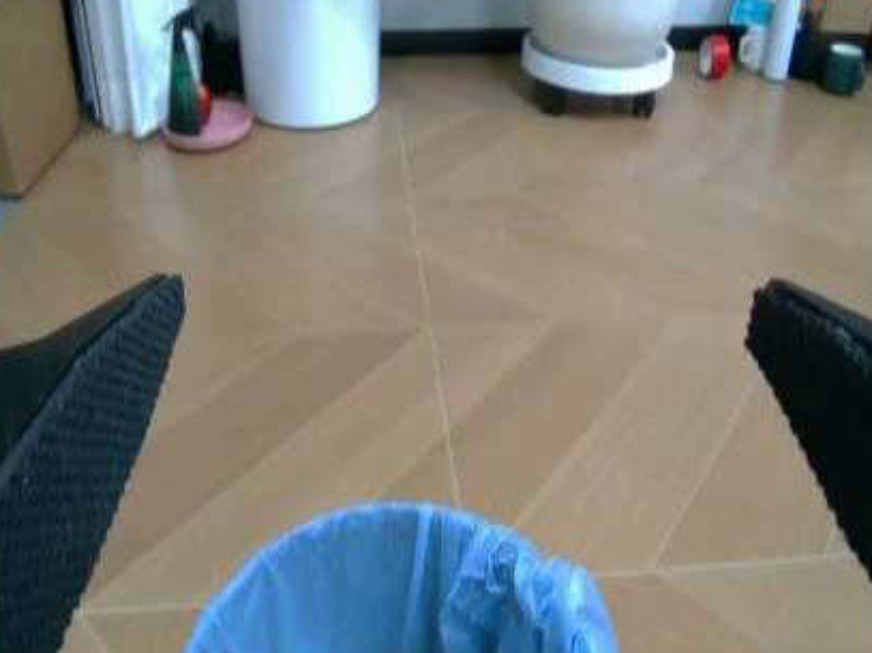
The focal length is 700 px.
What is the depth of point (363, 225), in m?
1.342
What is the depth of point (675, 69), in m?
2.085
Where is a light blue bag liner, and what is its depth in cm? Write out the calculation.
Position in the image: (431, 600)
Edges: (197, 627), (610, 624)
Span in pixels = sqrt((610 - 197)^2 + (627 - 624)^2) = 413 px
True span: about 26.5 cm
Distance = focal length * true span / span in pixels = 700 * 26.5 / 413 = 44.9 cm
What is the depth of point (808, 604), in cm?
73.3
